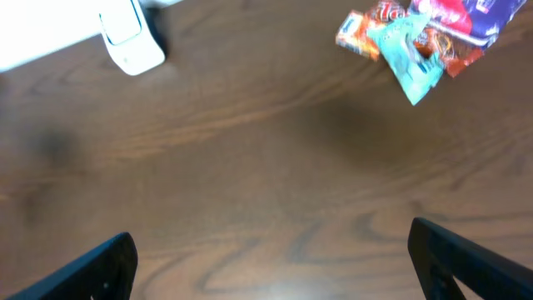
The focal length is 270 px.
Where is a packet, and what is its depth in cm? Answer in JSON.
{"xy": [419, 71], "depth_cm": 36.9}
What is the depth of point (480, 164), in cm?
34.2
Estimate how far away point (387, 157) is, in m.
0.373
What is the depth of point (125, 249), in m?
0.088
